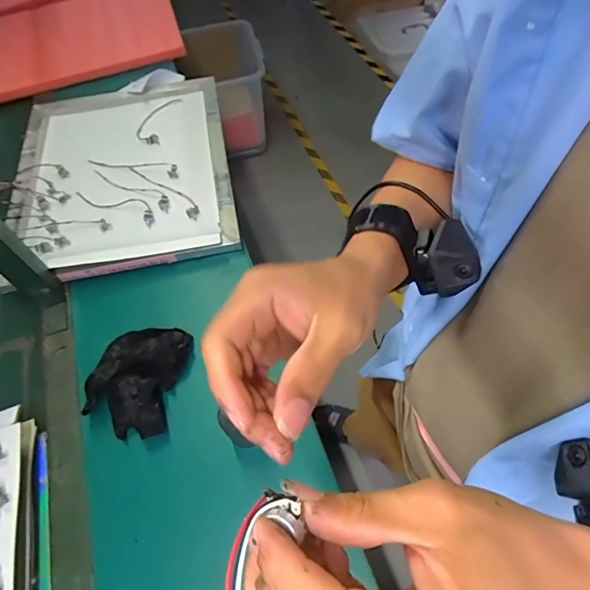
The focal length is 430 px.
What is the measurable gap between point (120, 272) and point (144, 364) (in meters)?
0.214

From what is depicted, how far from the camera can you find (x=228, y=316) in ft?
0.655

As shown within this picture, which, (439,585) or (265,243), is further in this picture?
(265,243)

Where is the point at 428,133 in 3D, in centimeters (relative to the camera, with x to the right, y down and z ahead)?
(10.4, -12.6, 33.4)

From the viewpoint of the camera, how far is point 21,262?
0.606m

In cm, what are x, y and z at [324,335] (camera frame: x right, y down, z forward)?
(1.4, 1.9, 20.3)

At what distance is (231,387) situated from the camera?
0.187m

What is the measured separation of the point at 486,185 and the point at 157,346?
1.570 ft

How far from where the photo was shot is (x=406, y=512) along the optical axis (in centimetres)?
15.7

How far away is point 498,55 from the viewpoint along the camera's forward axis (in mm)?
228

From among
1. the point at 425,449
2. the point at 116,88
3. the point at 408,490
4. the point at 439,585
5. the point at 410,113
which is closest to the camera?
the point at 439,585

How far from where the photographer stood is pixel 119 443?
1.879 feet

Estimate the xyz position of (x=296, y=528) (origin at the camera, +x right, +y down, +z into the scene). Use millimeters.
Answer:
(1, 85, 157)

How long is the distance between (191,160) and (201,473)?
59.1 cm

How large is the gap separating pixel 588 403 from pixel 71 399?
61.7 centimetres

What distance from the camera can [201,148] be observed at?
0.876 metres

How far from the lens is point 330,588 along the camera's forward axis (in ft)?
0.440

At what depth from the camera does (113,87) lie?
3.304ft

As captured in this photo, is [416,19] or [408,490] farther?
[416,19]

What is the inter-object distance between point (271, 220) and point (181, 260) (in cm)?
118.3

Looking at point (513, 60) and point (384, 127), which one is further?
point (384, 127)

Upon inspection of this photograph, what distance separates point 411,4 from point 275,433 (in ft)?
8.563

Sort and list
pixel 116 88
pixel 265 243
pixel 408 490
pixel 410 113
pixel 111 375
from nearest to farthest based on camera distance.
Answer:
pixel 408 490, pixel 410 113, pixel 111 375, pixel 116 88, pixel 265 243
